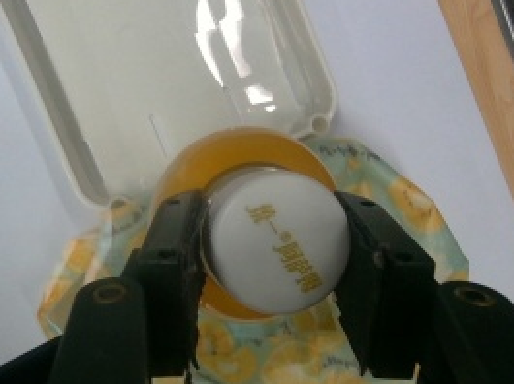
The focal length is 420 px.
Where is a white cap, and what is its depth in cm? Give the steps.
Position in the image: (278, 237)
Edges: (204, 241), (348, 241)
Size in the image = 348 - 204 = 144 px
Physical size ≈ 3.2 cm
Depth = focal length · physical size / size in the image = 420 · 3.2 / 144 = 9.3 cm
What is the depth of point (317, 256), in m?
0.093
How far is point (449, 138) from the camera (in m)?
0.382
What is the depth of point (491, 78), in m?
0.414
